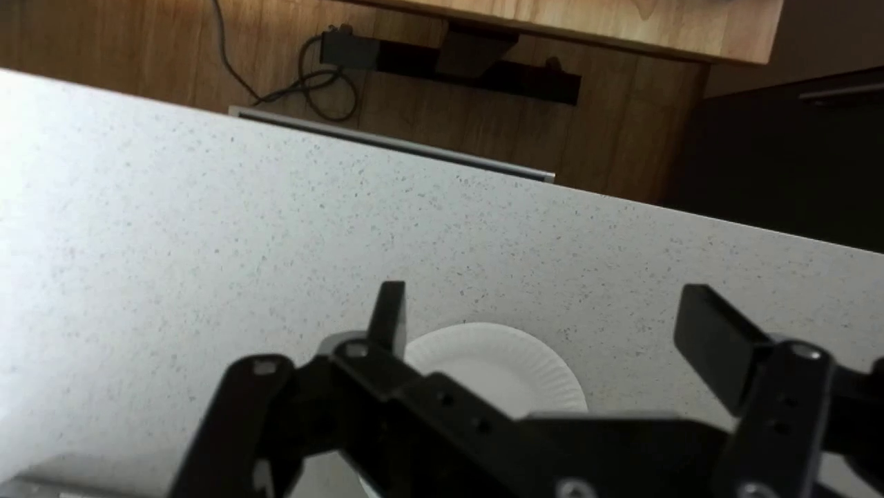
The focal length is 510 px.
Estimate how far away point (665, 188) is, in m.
1.418
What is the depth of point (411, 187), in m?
0.452
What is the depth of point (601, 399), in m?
0.497
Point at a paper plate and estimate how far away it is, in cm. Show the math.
Location: (507, 367)
Opposite edges: (431, 332), (587, 409)
Apparent size = √((587 − 431)² + (409 − 332)²) = 174 px
Actual size ≈ 16.8 cm
Depth = focal length × actual size ÷ apparent size = 510 × 16.8 ÷ 174 = 49.2 cm
